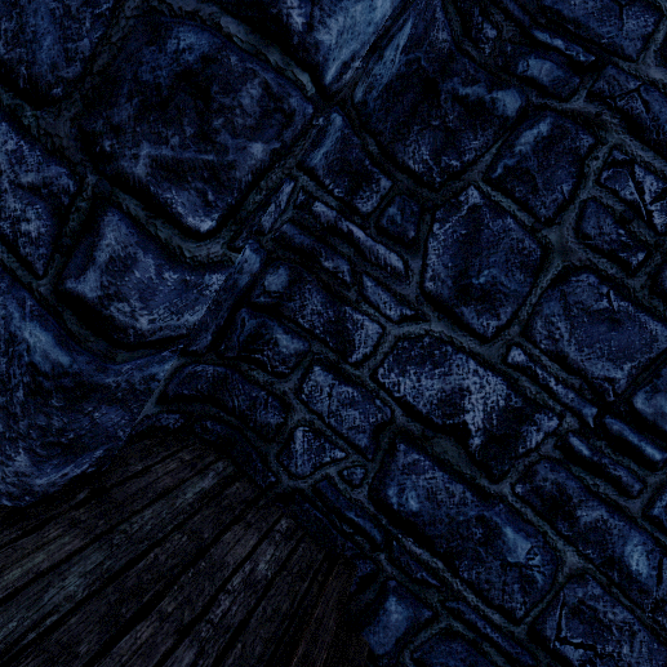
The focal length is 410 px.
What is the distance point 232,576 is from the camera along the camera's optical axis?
89.0 inches

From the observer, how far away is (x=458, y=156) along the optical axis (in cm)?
260

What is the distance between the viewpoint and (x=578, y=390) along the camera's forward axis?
8.16 ft

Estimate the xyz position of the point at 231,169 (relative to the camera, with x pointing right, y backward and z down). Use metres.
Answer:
(-0.34, -1.37, -0.55)

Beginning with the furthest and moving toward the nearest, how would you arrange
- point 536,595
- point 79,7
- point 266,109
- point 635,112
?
point 536,595 > point 635,112 > point 79,7 > point 266,109

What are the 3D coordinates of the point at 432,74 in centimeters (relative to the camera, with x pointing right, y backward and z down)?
(63, -246, -163)

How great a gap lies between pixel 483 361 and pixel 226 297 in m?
1.66

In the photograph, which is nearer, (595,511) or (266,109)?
(266,109)

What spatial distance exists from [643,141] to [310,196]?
203 centimetres

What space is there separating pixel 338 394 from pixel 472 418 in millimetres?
915

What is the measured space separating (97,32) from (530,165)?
2323mm

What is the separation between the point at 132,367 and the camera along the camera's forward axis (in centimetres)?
166

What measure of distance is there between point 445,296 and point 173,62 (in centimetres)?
196

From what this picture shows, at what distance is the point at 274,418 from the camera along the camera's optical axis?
307 centimetres

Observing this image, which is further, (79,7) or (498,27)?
(498,27)

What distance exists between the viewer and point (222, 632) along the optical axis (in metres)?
1.98

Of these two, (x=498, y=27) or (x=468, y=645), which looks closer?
(x=498, y=27)

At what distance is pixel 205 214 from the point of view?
1414 millimetres

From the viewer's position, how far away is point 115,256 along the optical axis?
143cm

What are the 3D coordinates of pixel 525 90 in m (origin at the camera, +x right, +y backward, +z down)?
(1.23, -2.46, -1.55)

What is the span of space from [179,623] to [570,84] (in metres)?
3.54

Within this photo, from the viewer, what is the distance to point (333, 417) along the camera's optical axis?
116 inches

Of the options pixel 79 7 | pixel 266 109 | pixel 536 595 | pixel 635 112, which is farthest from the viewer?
pixel 536 595
